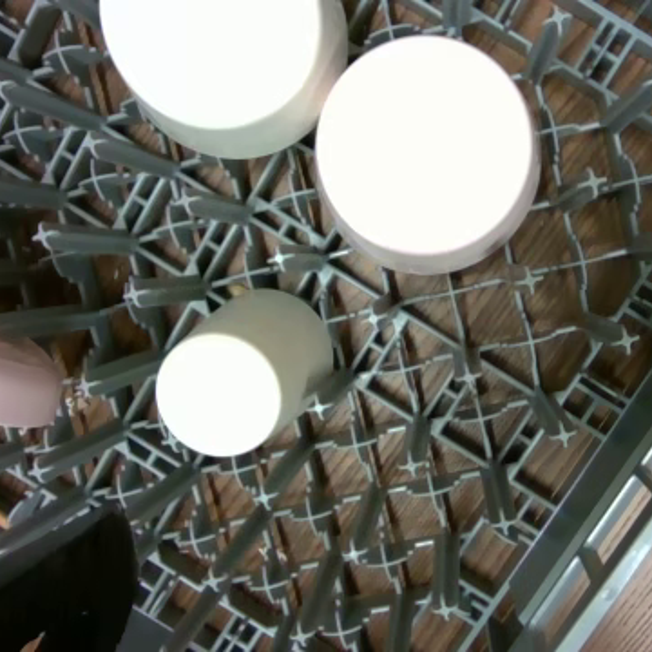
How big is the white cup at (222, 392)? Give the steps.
Real size ~ 9.7 cm
Edges: (174, 436), (312, 312)
Size in pixels = sqrt((312 - 174)**2 + (436 - 312)**2) = 186 px
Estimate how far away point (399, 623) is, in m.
0.347
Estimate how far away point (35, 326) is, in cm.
31.0
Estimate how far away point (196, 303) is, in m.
0.359
